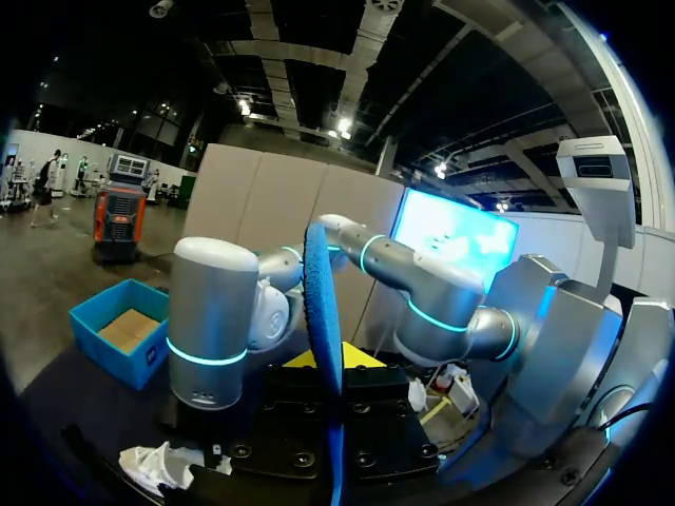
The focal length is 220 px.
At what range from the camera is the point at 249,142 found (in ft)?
22.576

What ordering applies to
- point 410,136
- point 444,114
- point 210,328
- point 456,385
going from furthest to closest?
point 410,136 > point 444,114 > point 456,385 > point 210,328

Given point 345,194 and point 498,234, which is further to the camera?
point 345,194

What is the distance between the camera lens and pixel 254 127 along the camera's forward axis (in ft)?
22.180

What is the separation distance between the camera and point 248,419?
0.461 metres

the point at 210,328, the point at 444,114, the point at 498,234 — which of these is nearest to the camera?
the point at 210,328

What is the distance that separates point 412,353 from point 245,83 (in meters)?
7.642

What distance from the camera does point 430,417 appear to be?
59.37 inches

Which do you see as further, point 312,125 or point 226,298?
point 312,125

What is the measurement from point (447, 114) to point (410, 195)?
13.347ft

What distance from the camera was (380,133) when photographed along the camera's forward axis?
6.084 metres

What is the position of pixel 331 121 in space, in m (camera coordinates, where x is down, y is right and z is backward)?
(-4.375, -0.135, -6.186)

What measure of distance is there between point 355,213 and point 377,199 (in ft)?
0.814

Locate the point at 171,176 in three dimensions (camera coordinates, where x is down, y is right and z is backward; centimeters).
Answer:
(-281.4, -565.6, -575.0)

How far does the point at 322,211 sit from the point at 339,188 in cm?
28.8

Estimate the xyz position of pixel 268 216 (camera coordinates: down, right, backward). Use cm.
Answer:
(-44.9, -72.5, -229.5)

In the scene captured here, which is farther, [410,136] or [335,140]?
[335,140]

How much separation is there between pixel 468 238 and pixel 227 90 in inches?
305.39

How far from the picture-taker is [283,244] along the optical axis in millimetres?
2302

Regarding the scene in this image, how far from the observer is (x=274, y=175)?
7.299 ft

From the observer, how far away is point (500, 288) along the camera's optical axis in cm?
47.2

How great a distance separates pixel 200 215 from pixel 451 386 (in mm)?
3474

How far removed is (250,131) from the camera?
6787 mm
